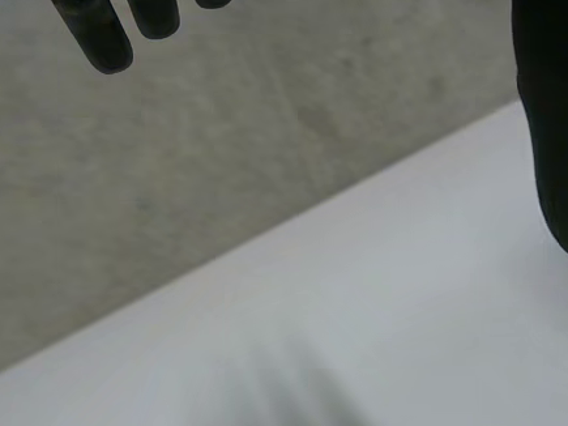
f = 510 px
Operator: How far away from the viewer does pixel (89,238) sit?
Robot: 603 millimeters
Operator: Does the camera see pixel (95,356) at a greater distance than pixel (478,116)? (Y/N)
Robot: N
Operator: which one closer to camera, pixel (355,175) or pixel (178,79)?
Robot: pixel (178,79)
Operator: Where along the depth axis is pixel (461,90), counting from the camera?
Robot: 706 millimeters
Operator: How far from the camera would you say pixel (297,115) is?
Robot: 644 millimeters
